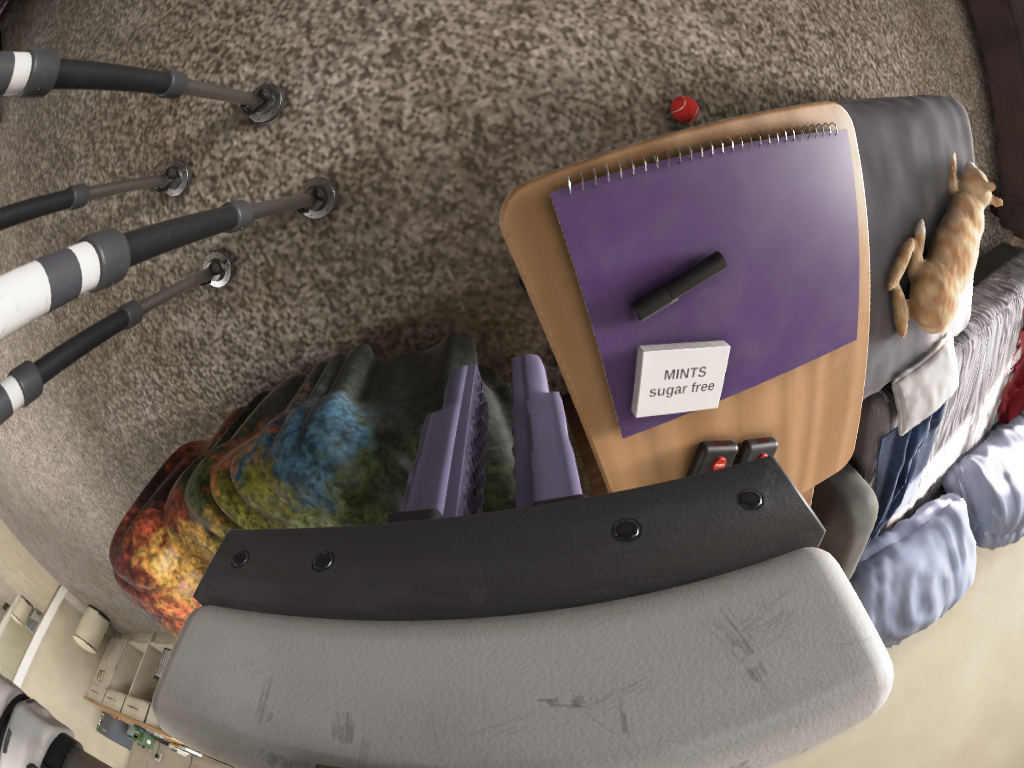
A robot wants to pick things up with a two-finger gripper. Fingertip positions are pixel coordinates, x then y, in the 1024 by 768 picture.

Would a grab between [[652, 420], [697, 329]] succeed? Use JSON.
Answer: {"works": true}

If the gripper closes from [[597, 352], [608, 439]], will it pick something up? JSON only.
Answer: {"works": false, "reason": "misses"}

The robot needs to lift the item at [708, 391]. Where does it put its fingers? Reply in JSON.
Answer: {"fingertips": [[671, 417], [685, 330]]}

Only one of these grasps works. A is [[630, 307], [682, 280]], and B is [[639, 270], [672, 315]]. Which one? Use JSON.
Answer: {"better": "B", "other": "finger_hits_object"}

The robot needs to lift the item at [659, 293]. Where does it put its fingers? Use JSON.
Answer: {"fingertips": [[666, 261], [684, 301]]}

